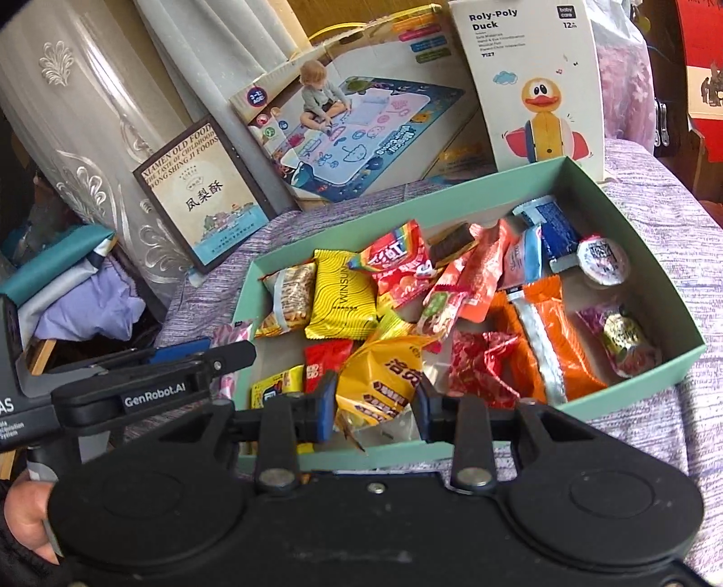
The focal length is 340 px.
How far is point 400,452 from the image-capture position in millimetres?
190

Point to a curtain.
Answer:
[91, 113]

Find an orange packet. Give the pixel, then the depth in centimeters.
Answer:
(556, 342), 21.2 centimeters

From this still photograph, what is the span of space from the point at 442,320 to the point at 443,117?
278mm

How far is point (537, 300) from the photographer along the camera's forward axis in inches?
9.50

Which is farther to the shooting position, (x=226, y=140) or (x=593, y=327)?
(x=226, y=140)

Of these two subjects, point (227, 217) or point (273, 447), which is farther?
point (227, 217)

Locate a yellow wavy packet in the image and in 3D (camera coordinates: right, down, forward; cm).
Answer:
(339, 298), at (-3.3, 0.1, 31.7)

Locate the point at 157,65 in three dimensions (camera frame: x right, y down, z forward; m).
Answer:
(-0.370, -0.397, 0.377)

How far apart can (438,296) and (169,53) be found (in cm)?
49.4

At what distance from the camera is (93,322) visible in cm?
34.4

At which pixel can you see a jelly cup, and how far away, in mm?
(603, 264), 223 mm

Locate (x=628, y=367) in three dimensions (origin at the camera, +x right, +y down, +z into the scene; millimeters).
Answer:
(184, 50, 188)

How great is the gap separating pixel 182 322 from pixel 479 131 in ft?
1.66

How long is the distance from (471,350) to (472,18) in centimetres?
29.9

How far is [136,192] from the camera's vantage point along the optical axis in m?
0.45

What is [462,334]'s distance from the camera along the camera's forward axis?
253 millimetres

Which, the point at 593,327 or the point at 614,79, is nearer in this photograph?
the point at 593,327

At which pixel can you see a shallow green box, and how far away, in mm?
(588, 181), 255 mm

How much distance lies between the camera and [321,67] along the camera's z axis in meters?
0.34

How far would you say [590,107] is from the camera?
0.835 ft

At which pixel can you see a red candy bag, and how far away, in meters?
[398,267], 0.305 meters

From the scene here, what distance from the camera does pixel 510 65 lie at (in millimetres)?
252
